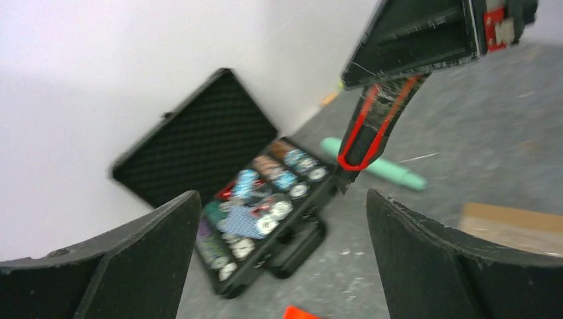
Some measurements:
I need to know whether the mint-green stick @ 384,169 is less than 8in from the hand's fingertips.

No

